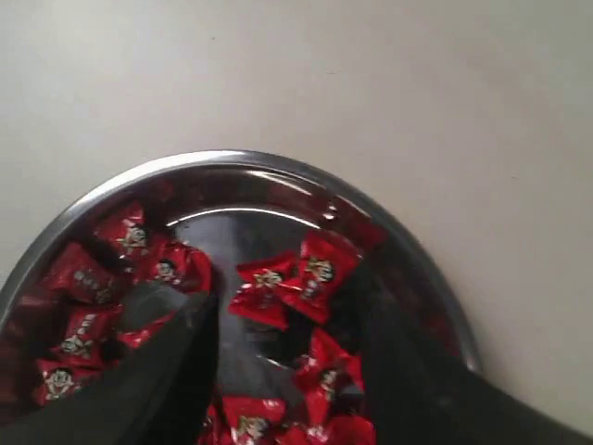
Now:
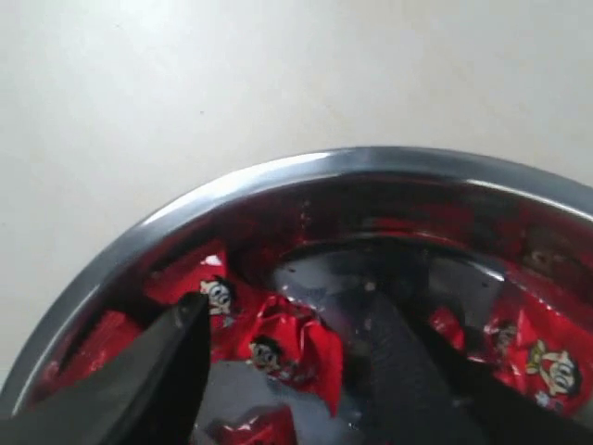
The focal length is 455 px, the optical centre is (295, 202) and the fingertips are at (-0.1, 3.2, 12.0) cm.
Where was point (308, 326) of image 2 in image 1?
[192, 253]
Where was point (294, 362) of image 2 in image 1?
[182, 274]
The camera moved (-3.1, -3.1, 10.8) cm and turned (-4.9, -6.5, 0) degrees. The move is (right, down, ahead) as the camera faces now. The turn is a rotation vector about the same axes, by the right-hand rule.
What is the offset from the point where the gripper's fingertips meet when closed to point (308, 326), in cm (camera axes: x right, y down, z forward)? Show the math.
Match in image 1: (192, 253)
Lens distortion: small
Corrected for the turn = (192, 253) rotated by (4.9, 6.5, 0) degrees = (246, 213)
Parallax in y = 213 - 326 = -113 px
Pixels from centre = 213 - 202 = 11 px
Depth = (focal length * move down - pixels from centre * move ahead) / parallax = (455 * (-3.1) - 11 * 10.8) / (-113) = (-1410.5 - 118.8) / (-113) = -1529.3 / (-113) = 13.5 cm
Right of the camera = (x - centre x) * depth / focal length = (308 - 295) * 13.5 / 455 = 0.4 cm
Down from the camera = (y - centre y) * depth / focal length = (326 - 202) * 13.5 / 455 = 3.7 cm
Offset = (right, down, depth) - fingertips = (0.4, 3.7, 13.5) - (-0.1, 3.2, 12.0) = (0.5, 0.5, 1.5) cm
Would closing now pinch that exact spot? maybe
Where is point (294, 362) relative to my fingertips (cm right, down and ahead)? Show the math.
Match in image 1: (182, 274)
Lens distortion: small
Corrected for the turn = (182, 274) rotated by (4.9, 6.5, 0) degrees = (236, 233)
Parallax in y = 233 - 362 = -129 px
Pixels from centre = 233 - 202 = 31 px
Depth = (focal length * move down - pixels from centre * move ahead) / parallax = (455 * (-3.1) - 31 * 10.8) / (-129) = (-1410.5 - 334.8) / (-129) = -1745.3 / (-129) = 13.5 cm
Right of the camera = (x - centre x) * depth / focal length = (294 - 295) * 13.5 / 455 = 0.0 cm
Down from the camera = (y - centre y) * depth / focal length = (362 - 202) * 13.5 / 455 = 4.7 cm
Offset = (right, down, depth) - fingertips = (0.0, 4.7, 13.5) - (-0.1, 3.2, 12.0) = (0.1, 1.5, 1.5) cm
Would closing now pinch that exact spot? no
